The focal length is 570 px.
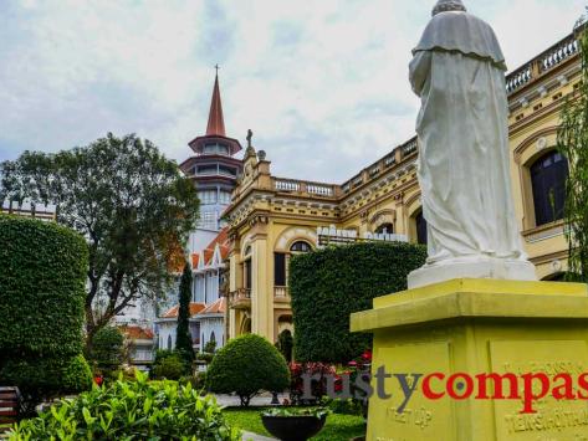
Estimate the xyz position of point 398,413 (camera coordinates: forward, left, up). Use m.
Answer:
(3.11, -0.58, -1.06)

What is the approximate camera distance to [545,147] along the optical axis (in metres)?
14.7

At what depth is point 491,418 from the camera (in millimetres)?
2628

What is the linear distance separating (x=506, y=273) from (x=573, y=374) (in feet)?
2.01

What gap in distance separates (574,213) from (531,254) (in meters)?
7.89

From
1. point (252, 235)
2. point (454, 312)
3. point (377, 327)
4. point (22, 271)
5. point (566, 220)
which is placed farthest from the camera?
point (252, 235)

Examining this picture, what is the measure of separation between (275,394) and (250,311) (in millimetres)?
10775

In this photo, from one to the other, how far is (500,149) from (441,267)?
0.85 meters

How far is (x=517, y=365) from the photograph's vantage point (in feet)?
9.08

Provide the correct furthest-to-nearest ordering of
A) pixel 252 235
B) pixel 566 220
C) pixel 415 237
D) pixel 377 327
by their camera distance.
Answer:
pixel 252 235 > pixel 415 237 > pixel 566 220 > pixel 377 327

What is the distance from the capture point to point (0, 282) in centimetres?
940

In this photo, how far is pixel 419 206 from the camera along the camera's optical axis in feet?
66.2

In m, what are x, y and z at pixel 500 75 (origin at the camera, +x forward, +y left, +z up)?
(3.53, -1.30, 0.92)

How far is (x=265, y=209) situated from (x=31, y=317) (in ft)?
51.8

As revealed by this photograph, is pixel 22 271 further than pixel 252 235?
No

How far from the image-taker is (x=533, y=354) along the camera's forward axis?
2836mm

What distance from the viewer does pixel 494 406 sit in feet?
8.58

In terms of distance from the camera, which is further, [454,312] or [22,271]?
[22,271]

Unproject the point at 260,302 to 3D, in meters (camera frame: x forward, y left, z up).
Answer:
(24.78, 1.46, -3.59)

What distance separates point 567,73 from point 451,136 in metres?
12.5

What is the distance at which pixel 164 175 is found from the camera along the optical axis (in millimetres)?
22683

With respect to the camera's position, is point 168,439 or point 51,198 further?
point 51,198

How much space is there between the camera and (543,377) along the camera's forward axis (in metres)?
2.82
